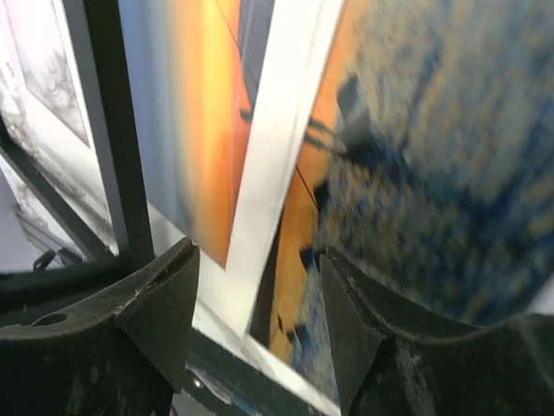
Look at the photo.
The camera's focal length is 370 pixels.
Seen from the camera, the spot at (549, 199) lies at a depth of 4 inches.
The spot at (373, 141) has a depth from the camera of 5 inches.
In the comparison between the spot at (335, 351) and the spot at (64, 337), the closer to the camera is the spot at (64, 337).
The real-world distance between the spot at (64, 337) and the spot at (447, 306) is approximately 5 inches.
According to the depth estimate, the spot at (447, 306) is 5 inches from the camera.
